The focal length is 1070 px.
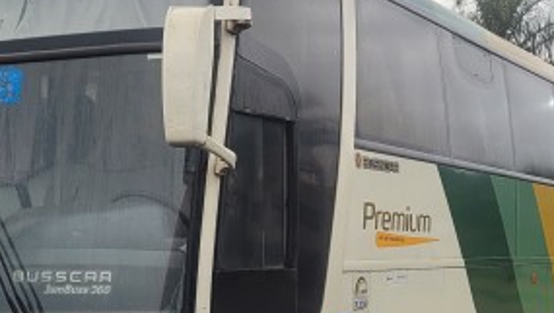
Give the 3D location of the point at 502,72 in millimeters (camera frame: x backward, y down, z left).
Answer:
(-9585, -736, -1994)

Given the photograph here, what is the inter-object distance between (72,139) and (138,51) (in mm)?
532

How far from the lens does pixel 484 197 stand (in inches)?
342

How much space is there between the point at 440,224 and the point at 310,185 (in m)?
2.11

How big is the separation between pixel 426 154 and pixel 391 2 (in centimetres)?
109

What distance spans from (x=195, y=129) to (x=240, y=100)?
0.93 meters

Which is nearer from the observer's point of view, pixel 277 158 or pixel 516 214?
pixel 277 158

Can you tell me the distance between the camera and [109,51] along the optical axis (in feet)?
17.2

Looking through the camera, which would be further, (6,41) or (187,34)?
(6,41)

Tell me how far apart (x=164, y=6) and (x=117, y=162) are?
847 mm

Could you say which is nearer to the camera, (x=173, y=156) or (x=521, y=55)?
(x=173, y=156)

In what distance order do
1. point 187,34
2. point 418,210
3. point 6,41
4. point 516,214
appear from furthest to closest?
point 516,214 → point 418,210 → point 6,41 → point 187,34

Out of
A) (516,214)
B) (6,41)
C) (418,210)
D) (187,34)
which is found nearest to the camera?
(187,34)

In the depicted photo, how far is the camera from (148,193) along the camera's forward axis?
5.02m

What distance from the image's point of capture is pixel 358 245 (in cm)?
647

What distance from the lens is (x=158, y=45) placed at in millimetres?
5220

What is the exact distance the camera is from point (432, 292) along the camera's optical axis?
7580 millimetres

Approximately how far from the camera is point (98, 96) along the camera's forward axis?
5.21 meters

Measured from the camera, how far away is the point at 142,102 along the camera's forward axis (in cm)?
515

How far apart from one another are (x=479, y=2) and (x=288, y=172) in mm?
21102

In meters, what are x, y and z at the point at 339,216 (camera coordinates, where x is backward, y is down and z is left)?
(-6.22, 0.35, -0.36)

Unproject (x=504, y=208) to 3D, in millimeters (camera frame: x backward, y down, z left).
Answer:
(-9106, 446, -1924)

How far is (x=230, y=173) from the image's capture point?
5.19 m
